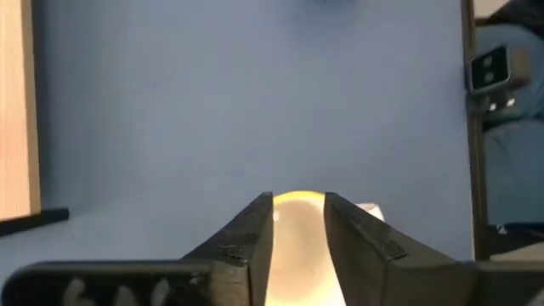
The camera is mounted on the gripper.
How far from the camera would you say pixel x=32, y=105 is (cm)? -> 21.1
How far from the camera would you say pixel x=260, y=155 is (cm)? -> 27.8
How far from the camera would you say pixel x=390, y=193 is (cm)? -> 30.0
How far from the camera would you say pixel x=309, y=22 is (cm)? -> 30.3
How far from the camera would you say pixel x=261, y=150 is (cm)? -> 27.9
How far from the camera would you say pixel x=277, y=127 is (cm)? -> 28.4
